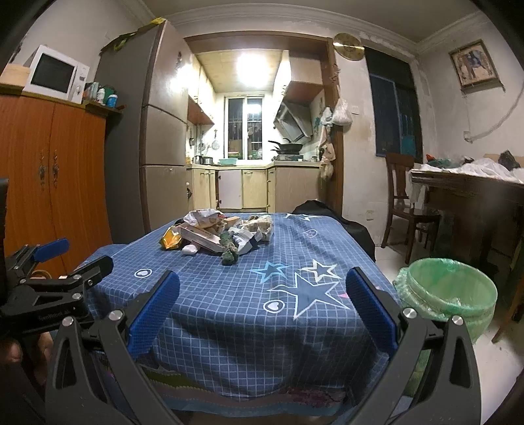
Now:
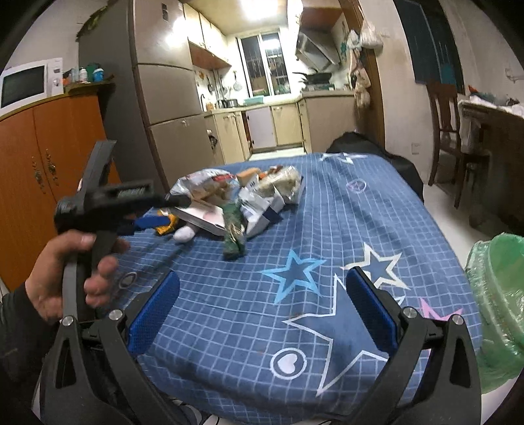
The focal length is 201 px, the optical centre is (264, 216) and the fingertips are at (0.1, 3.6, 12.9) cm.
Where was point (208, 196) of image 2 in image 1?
[208, 227]
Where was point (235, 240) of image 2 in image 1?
[232, 253]
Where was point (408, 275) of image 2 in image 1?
[341, 273]
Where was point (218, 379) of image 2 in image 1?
[231, 317]
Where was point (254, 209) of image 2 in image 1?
[242, 238]
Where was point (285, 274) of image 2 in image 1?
[265, 271]
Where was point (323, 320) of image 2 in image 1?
[290, 289]
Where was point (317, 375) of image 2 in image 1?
[292, 309]
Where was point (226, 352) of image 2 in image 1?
[234, 304]
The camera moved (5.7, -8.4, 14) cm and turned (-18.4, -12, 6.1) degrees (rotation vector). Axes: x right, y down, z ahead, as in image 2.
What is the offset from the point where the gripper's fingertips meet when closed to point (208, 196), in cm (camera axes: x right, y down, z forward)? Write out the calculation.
Match in image 1: (208, 227)
Lens distortion: small
Without the rotation = (208, 227) rotated by (18.4, 12, -6.1) degrees = (249, 166)
Parallax in x = 249 - 208 = 41 px
Pixels from centre = 249 - 264 = -15 px
Depth = (focal length * move right - pixels from centre * move ahead) / parallax = (201 * 5.7 - (-15) * 14) / 41 = (1145.7 - (-210)) / 41 = 1355.7 / 41 = 33.1 cm
Right of the camera ≈ -9.6 cm
Down from the camera ≈ -3.4 cm
Offset = (right, down, depth) - fingertips = (-9.6, -3.4, 33.1) - (0.1, 3.6, 12.9) = (-9.7, -7.0, 20.2) cm
Between the fingers? no
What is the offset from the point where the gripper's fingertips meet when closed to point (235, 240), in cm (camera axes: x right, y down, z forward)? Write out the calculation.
Match in image 1: (232, 253)
Lens distortion: small
Without the rotation = (232, 253) rotated by (18.4, 12, -6.1) degrees = (275, 189)
Parallax in y = 189 - 240 = -51 px
Pixels from centre = 189 - 216 = -27 px
Depth = (focal length * move down - pixels from centre * move ahead) / parallax = (201 * (-8.4) - (-27) * 14) / (-51) = (-1688.4 - (-378)) / (-51) = -1310.4 / (-51) = 25.7 cm
Right of the camera = (x - centre x) * depth / focal length = (235 - 264) * 25.7 / 201 = -3.7 cm
Down from the camera = (y - centre y) * depth / focal length = (240 - 216) * 25.7 / 201 = 3.1 cm
Offset = (right, down, depth) - fingertips = (-3.7, 3.1, 25.7) - (0.1, 3.6, 12.9) = (-3.8, -0.5, 12.8) cm
Between the fingers? no
